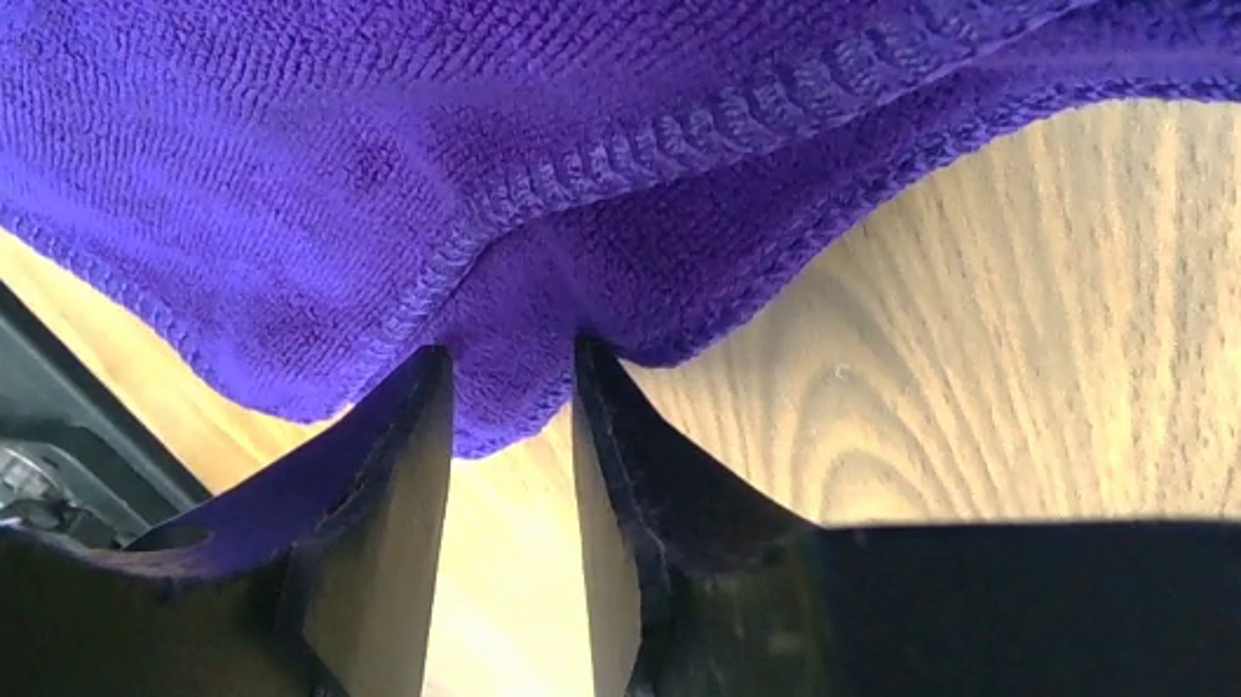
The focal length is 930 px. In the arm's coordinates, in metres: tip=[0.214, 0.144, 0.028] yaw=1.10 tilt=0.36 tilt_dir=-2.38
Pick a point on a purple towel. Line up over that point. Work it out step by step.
Purple towel: pixel (489, 15)
Going straight down, the gripper lands at: (511, 363)
Gap right in the picture ~ 0.000 m
Gap up in the picture ~ 0.063 m
Picture right, in the arm's axes = (cos(yaw), sin(yaw)) = (cos(1.10), sin(1.10)) = (0.454, 0.891)
Picture up, in the arm's axes = (-sin(yaw), cos(yaw)) = (-0.891, 0.454)
Move = gap right * picture right + gap up * picture up = 0.000 * (0.454, 0.891) + 0.063 * (-0.891, 0.454) = (-0.056, 0.029) m
Goal = tip + move = (0.214, 0.144) + (-0.056, 0.029) = (0.158, 0.173) m
Distance to move = sqrt((-0.056)**2 + 0.029**2) = 0.063 m
Already lined up (within 0.02 m)? 0.063 >= 0.02, so no
